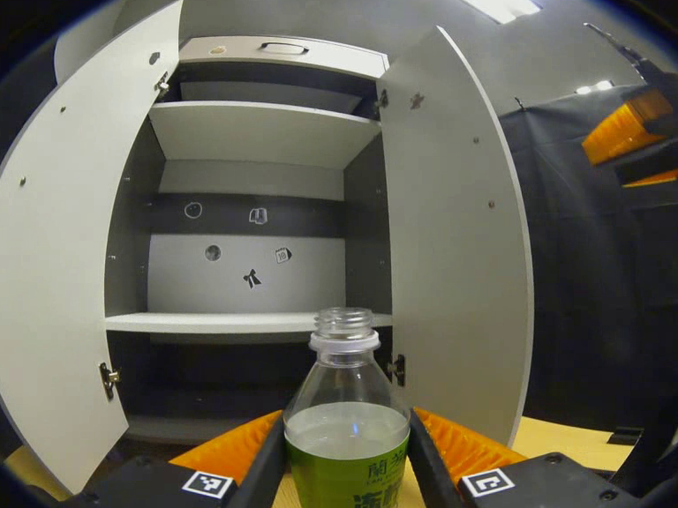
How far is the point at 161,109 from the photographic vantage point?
40.8 cm

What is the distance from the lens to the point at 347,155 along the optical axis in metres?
0.703

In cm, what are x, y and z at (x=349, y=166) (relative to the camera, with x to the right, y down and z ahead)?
(2.6, -27.4, 74.1)

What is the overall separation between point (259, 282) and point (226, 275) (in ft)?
0.268

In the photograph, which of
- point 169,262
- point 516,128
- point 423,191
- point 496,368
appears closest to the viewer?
point 496,368

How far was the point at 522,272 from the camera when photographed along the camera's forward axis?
0.233 m

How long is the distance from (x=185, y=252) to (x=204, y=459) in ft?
2.044

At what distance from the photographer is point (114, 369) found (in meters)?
0.288

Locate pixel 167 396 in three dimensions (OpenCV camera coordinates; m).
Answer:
(-0.363, 0.323, 0.434)

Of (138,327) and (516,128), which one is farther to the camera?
(516,128)

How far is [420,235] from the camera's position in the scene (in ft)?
1.313

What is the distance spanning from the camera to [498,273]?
0.262 metres

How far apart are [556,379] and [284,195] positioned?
4.103 ft

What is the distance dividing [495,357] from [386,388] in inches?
7.91

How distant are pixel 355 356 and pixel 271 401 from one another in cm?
48.0

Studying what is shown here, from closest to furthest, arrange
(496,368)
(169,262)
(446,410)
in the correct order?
(496,368) → (446,410) → (169,262)

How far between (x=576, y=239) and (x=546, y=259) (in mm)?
171

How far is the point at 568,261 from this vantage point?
0.839 metres

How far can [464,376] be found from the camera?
0.281 metres

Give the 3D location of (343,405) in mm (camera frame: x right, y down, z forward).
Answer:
(2, 73, 105)

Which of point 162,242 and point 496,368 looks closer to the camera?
point 496,368

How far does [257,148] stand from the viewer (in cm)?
64.2

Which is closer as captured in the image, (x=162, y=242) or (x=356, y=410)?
(x=356, y=410)
